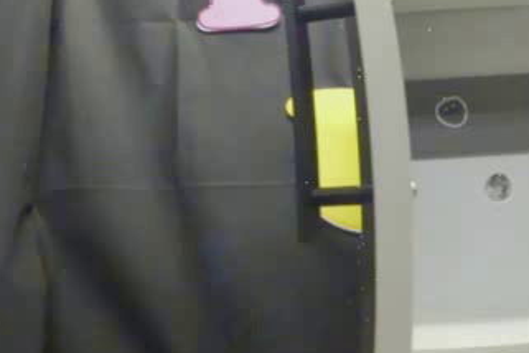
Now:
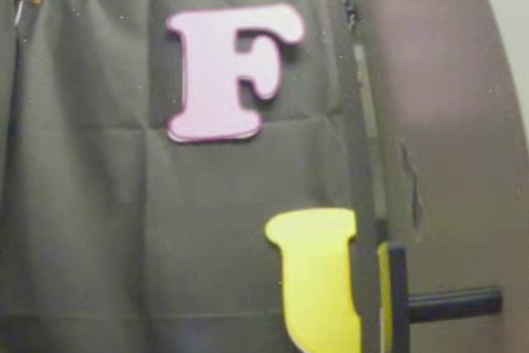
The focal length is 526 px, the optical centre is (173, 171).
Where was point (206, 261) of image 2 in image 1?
[232, 135]
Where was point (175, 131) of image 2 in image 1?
[203, 22]
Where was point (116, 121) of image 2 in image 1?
[149, 15]
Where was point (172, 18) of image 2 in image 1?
out of view
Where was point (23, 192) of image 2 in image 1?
[66, 82]
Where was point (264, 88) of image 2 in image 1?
out of view
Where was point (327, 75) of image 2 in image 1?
out of view
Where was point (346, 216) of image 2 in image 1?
[357, 95]
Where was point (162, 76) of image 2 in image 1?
out of view
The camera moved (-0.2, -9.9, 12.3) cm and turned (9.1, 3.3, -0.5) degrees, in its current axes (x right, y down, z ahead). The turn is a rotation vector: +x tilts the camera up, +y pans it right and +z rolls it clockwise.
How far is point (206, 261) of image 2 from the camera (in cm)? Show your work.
In image 1: (232, 135)
Lens distortion: too large to triangulate
Depth by eye ≈ 96.3 cm
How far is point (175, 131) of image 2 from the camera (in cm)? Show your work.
In image 1: (203, 22)
Lens distortion: too large to triangulate
Depth by eye ≈ 108.1 cm
